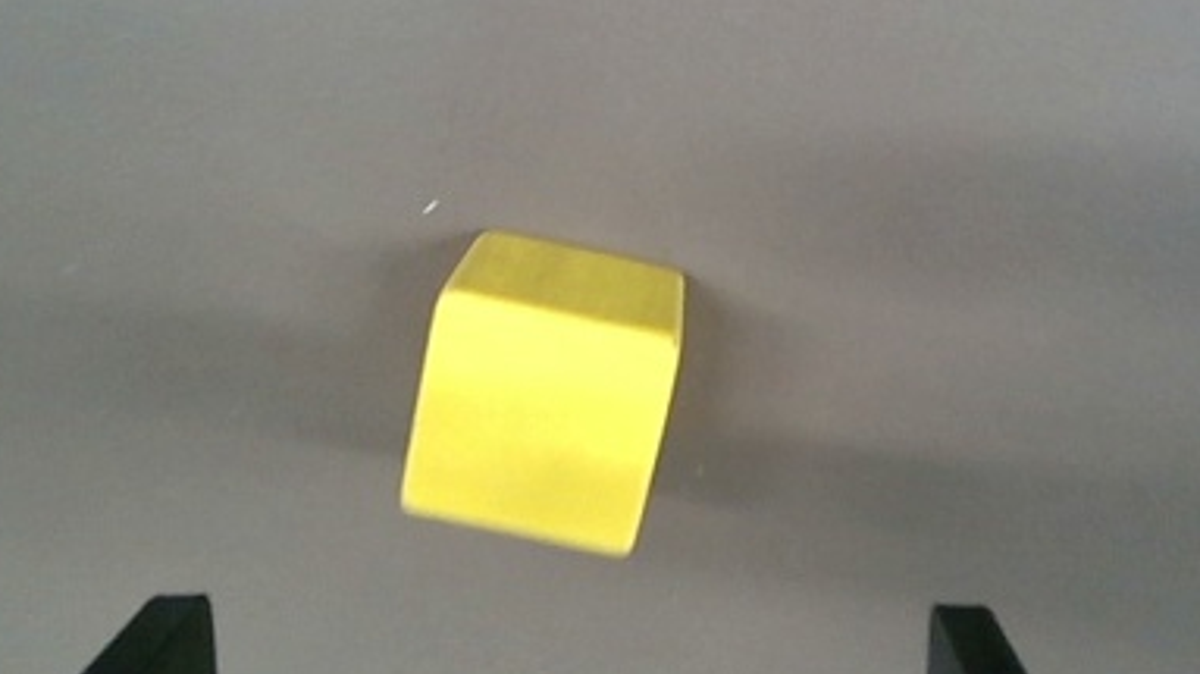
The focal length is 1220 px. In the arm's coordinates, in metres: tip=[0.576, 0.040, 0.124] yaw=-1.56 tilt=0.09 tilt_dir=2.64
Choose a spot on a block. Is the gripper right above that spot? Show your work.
Block: at (546, 396)
Spot straight below the gripper: (621, 416)
Offset right in the image ≈ -0.014 m
Offset up in the image ≈ 0.004 m
Image right, in the arm's axes = (cos(yaw), sin(yaw)) = (cos(-1.56), sin(-1.56)) = (0.011, -1.000)
Image up, in the arm's axes = (-sin(yaw), cos(yaw)) = (1.000, 0.011)
Move = offset right * image right + offset up * image up = -0.014 * (0.011, -1.000) + 0.004 * (1.000, 0.011) = (0.004, 0.014) m
Target = tip + move = (0.576, 0.040) + (0.004, 0.014) = (0.580, 0.054) m
Length of the move = sqrt(0.004^2 + 0.014^2) = 0.015 m
Lined up (within 0.02 m)? 0.015 < 0.02, so yes
